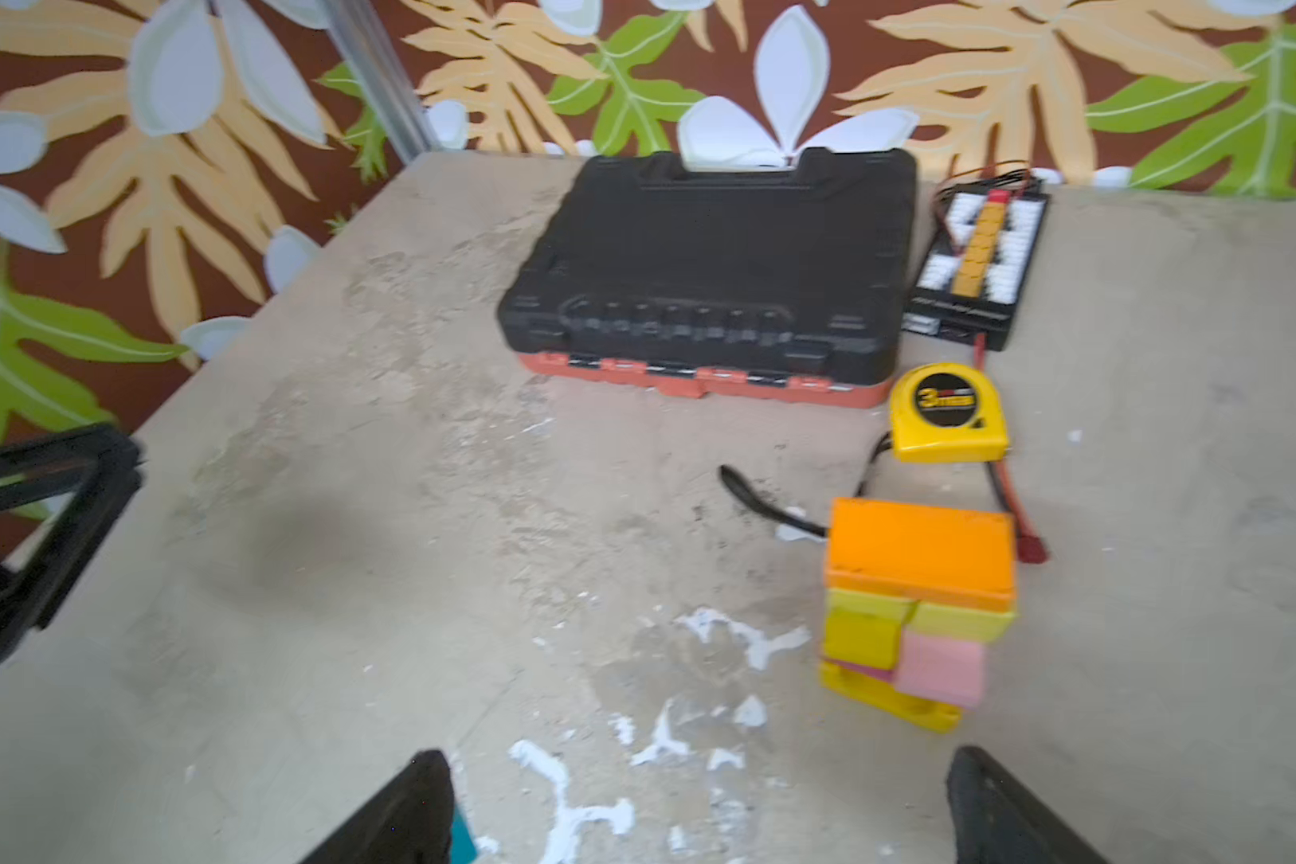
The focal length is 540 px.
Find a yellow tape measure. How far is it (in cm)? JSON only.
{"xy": [944, 403], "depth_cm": 30.0}
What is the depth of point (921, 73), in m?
0.43
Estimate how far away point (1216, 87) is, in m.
0.37
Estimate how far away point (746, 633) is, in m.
0.28
